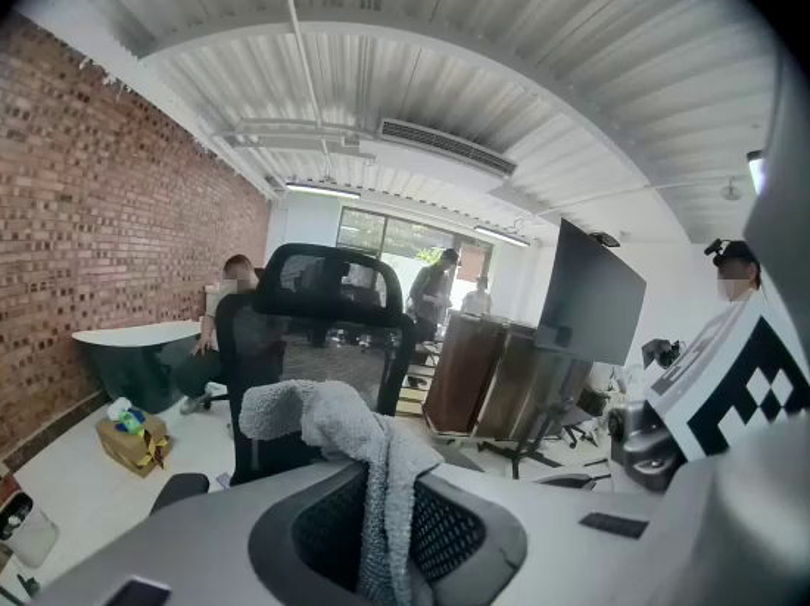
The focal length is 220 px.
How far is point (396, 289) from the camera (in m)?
0.51
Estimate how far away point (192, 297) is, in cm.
199.1
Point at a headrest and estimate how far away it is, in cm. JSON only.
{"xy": [320, 283], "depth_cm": 45.0}
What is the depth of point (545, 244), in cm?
341.9
